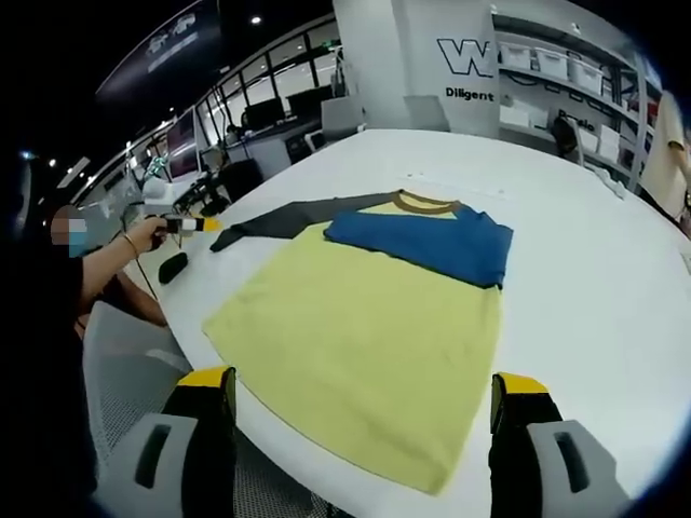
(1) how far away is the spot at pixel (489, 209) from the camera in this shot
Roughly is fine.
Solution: 376 mm.
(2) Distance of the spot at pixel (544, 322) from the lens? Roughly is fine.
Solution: 204 mm.
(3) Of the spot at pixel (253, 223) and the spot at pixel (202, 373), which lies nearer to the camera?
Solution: The spot at pixel (202, 373).
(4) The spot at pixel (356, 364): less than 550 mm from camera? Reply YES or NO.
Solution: YES.
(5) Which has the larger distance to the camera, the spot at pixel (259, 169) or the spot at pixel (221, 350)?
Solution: The spot at pixel (259, 169).
